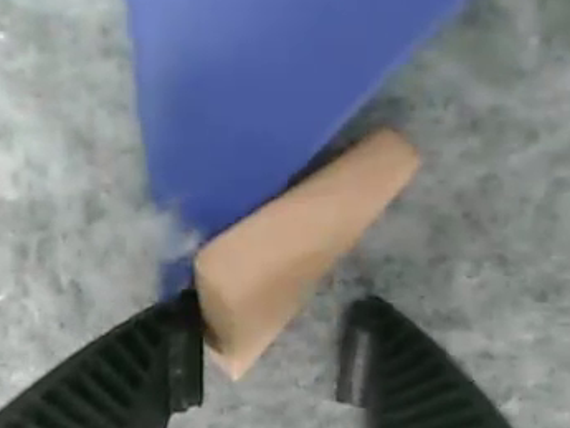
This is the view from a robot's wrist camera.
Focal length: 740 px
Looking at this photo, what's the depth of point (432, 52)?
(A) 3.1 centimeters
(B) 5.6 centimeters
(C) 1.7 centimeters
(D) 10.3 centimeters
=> D
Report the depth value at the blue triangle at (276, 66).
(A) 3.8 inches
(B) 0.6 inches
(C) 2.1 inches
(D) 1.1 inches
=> A
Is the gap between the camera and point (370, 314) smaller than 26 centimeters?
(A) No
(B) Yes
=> B
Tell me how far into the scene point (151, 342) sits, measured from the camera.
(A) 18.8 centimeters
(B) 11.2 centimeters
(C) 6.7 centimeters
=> B
